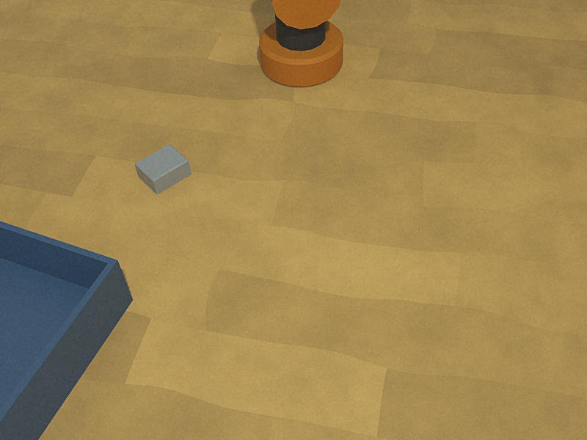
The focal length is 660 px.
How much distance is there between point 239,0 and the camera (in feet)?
2.707

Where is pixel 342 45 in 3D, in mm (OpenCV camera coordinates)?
(52, -185, 702)

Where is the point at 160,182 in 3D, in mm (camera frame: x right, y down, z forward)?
(-121, -34, 602)

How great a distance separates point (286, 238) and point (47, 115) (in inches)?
12.01

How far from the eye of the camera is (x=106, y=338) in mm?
510

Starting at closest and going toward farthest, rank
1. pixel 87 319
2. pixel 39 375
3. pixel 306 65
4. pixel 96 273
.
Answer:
pixel 39 375 < pixel 87 319 < pixel 96 273 < pixel 306 65

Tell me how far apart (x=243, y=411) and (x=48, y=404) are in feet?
0.444

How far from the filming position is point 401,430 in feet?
1.489

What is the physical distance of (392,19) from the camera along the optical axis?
0.785m

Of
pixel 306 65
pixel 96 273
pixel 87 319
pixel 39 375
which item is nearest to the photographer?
pixel 39 375

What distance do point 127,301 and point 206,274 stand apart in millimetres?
67

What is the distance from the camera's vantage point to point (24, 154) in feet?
2.141

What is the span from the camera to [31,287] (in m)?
0.541

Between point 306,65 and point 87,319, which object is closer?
point 87,319

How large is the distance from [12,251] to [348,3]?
1.624ft

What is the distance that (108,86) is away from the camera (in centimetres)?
72.0

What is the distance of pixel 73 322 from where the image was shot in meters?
0.460

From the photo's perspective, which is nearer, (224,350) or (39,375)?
(39,375)

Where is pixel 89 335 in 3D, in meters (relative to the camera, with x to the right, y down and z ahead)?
(-0.149, 0.084, 0.485)

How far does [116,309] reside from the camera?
0.512m

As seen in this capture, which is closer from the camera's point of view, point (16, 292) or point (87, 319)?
point (87, 319)

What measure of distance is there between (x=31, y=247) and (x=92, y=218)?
0.255ft

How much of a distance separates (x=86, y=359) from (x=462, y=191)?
1.147 feet
